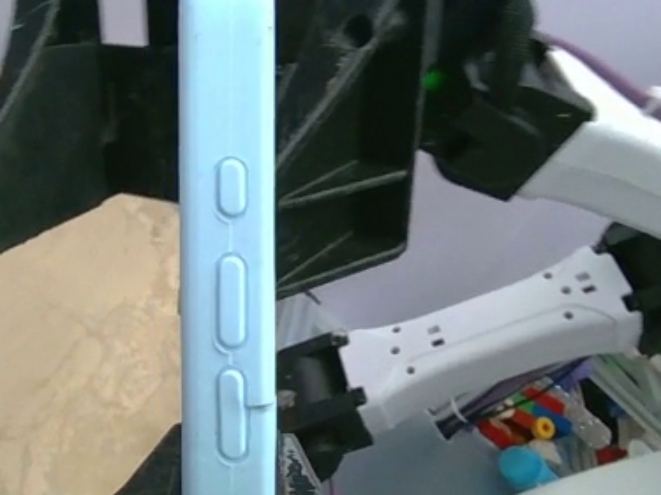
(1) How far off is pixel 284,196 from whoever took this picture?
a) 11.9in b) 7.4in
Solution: b
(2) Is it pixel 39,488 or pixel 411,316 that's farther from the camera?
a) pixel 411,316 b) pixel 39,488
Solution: a
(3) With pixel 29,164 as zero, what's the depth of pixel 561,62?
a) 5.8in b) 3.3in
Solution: a
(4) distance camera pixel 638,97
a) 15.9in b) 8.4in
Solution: a
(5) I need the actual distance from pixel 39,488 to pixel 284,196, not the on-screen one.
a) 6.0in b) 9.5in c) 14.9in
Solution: c
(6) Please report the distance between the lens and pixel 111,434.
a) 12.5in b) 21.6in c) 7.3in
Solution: b
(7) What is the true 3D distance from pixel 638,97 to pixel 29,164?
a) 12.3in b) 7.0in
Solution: a
